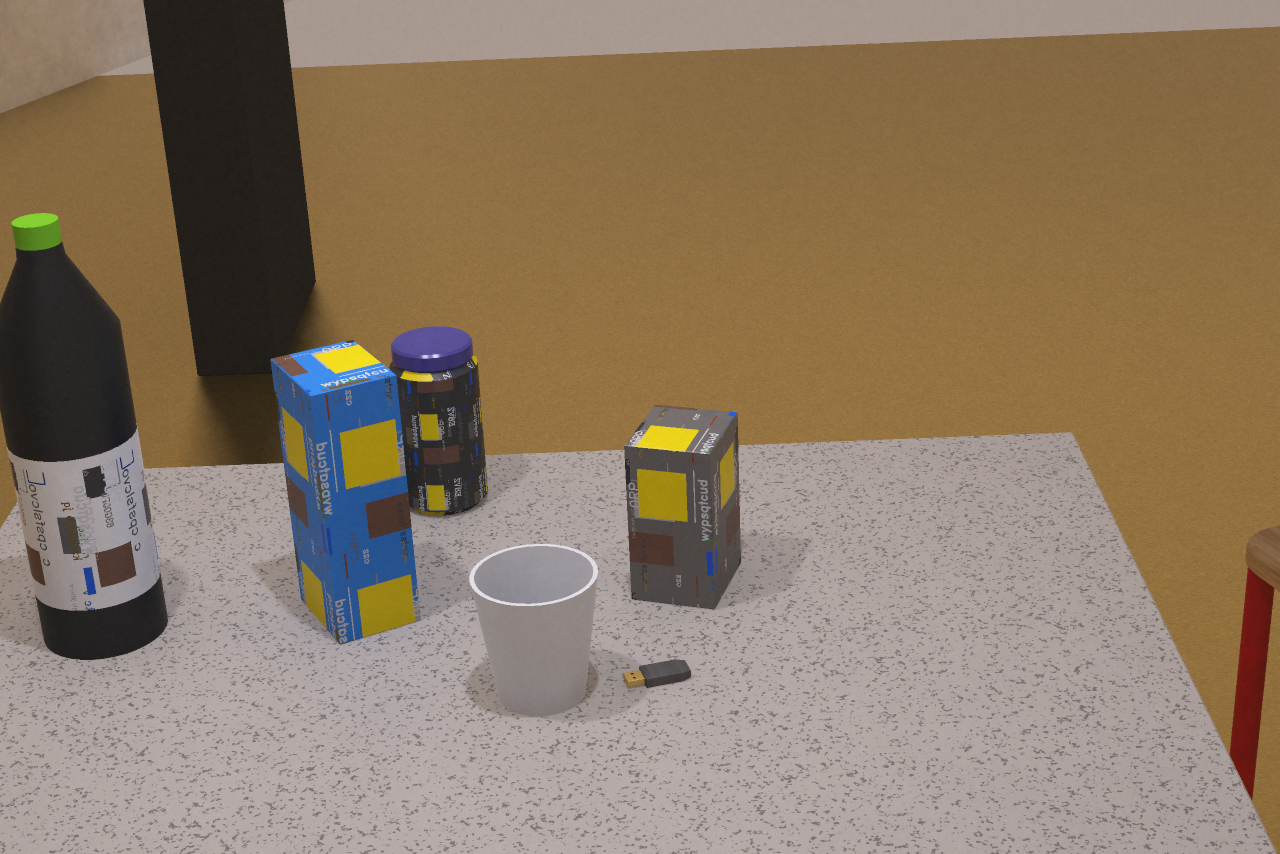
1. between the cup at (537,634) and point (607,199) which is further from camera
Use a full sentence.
Of the pair the cup at (537,634) and point (607,199), the one farther out is point (607,199).
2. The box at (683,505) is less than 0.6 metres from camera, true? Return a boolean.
false
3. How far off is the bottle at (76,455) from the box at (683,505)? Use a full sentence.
Taking depth into account, the box at (683,505) and the bottle at (76,455) are 0.42 metres apart.
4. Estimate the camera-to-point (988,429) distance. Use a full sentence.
In this image, the depth of point (988,429) is roughly 3.37 metres.
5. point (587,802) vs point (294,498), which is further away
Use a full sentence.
When point (587,802) and point (294,498) are compared by camera distance, the farther is point (294,498).
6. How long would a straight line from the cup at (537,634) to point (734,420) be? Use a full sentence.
The vector from the cup at (537,634) to point (734,420) has a length of 0.25 metres.
